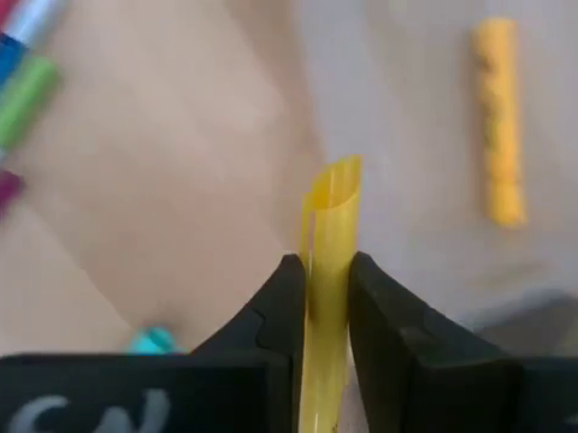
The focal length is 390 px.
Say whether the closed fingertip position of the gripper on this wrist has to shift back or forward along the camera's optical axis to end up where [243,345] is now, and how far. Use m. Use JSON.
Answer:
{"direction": "back", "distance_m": 0.048}

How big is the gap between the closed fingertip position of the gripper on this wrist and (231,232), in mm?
119

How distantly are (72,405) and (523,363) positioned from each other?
0.04m

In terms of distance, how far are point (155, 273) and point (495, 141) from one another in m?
0.21

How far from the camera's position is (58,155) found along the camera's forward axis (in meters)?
0.20

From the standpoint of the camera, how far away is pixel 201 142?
21.1cm

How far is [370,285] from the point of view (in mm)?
85

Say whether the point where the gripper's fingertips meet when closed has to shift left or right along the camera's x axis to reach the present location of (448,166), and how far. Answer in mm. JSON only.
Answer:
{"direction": "right", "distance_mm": 90}

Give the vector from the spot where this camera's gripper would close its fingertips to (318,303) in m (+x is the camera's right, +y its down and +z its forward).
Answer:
(-0.004, 0.004, -0.009)

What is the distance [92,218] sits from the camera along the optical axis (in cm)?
20.1

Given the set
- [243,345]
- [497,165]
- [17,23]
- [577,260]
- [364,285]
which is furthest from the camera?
[577,260]

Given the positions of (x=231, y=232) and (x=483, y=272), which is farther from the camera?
(x=483, y=272)

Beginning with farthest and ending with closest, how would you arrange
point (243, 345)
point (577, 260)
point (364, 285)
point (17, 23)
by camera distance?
point (577, 260) > point (17, 23) > point (364, 285) > point (243, 345)

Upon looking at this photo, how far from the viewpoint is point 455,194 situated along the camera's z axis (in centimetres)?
24.9

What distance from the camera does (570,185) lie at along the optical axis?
0.881 feet

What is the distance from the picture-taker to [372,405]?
8.5cm

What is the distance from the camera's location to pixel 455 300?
0.841 ft

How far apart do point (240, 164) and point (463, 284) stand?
0.17 metres

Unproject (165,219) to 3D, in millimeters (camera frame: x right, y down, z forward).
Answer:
(-66, 2, 210)

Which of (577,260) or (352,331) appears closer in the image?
(352,331)

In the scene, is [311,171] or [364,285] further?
[311,171]

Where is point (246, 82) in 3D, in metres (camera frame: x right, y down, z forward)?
(-0.023, -0.074, 0.214)

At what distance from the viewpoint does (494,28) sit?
0.739 feet

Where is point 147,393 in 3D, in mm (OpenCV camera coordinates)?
(-13, 16, 35)

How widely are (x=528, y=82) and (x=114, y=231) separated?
0.27 metres

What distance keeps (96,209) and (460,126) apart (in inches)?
8.60

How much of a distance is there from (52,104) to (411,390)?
0.678 ft
